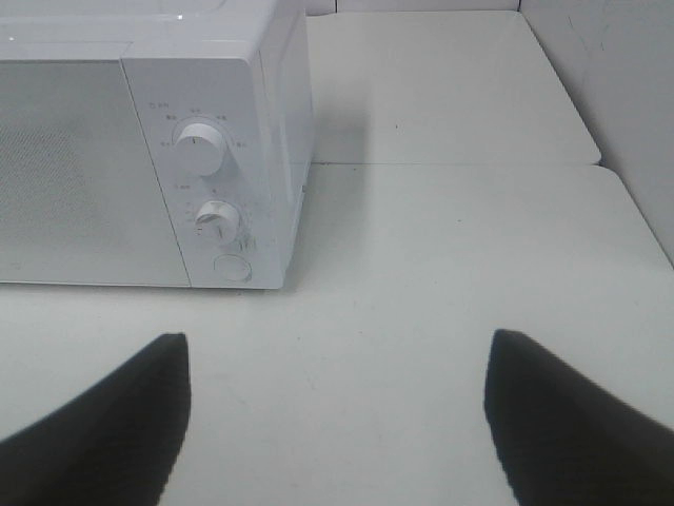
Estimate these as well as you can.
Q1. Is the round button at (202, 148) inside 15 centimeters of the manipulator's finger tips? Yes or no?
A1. no

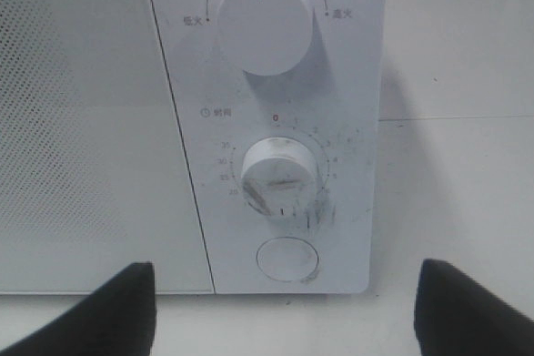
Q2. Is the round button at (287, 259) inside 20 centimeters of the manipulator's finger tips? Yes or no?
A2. yes

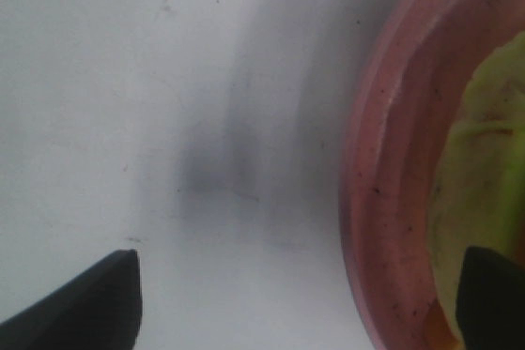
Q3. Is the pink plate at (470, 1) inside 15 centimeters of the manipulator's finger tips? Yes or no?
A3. yes

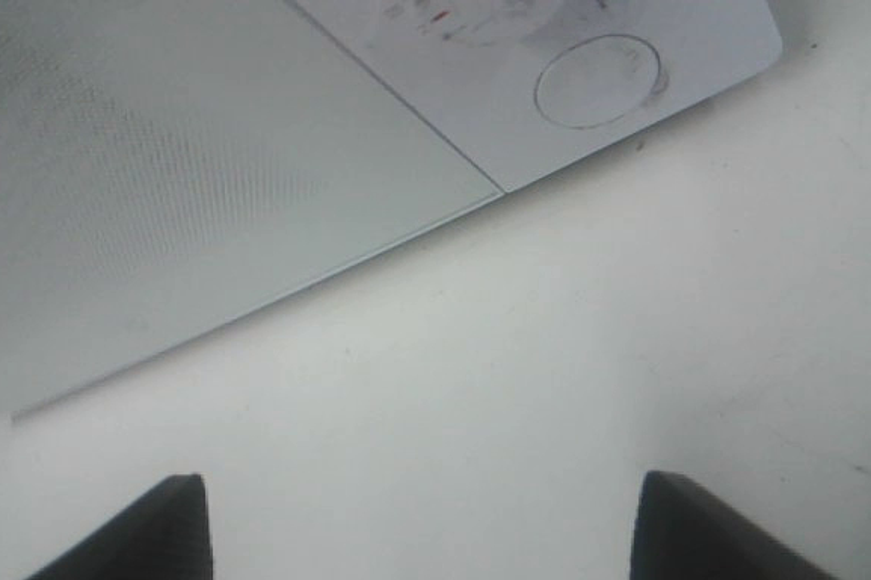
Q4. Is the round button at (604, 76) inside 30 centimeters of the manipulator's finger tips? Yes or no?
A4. yes

